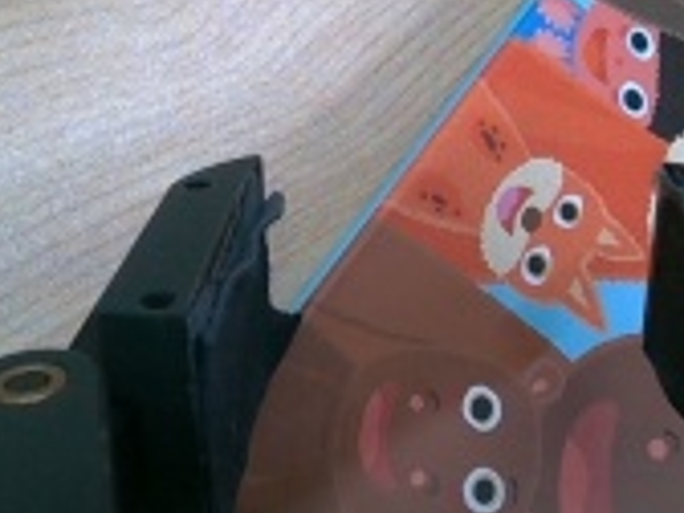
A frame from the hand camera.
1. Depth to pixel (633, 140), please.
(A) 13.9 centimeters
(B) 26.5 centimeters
(A)
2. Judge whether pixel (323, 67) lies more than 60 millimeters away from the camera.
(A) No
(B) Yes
(B)
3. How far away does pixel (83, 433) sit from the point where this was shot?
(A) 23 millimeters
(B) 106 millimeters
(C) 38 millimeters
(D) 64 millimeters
(D)
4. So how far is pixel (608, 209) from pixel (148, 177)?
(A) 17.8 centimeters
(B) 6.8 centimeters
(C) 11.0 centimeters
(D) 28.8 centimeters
(B)
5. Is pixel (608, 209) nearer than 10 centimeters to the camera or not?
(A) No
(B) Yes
(A)
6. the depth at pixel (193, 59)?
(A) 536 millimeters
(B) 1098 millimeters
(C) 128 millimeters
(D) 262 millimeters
(C)
